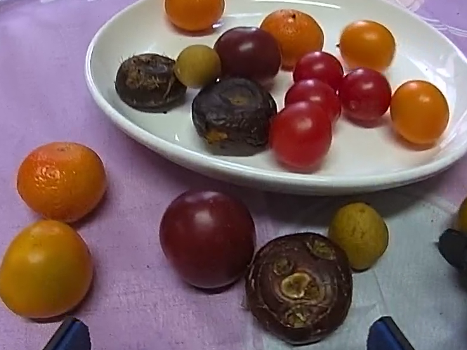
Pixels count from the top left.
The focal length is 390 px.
Input: From the camera's perspective, is 'to the left of the dark round fruit at (207, 229)' a wrong description of where the red tomato at (365, 92) is?
Output: yes
Input: If I put my fingers on the left side of the red tomato at (365, 92), from the camera's view, are they between the red tomato at (365, 92) and the dark round fruit at (207, 229)?
Output: yes
Input: In standard image coordinates, where y grows downward, which of the red tomato at (365, 92) or the dark round fruit at (207, 229) has the larger y value?
Output: the dark round fruit
Input: If someone looks at a mirrored copy of this photo, which side, right or left, should they search for the white plate at (365, 158)?
Output: left
